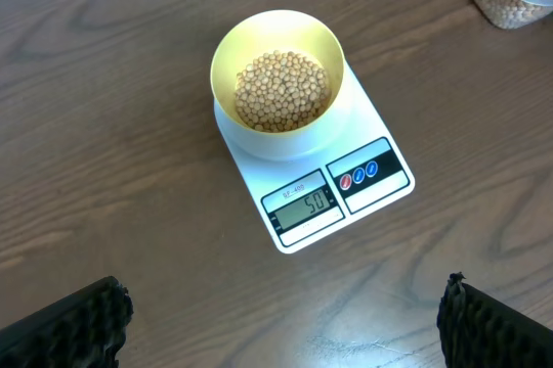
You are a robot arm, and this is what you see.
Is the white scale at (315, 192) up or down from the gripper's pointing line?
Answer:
Down
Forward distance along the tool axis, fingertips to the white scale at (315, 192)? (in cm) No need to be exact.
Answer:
About 22 centimetres
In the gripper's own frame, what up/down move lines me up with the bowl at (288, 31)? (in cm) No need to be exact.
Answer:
Up: 6 centimetres
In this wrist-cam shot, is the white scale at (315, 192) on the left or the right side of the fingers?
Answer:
Right
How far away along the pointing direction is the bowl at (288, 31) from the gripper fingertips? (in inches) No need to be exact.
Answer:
About 11 inches
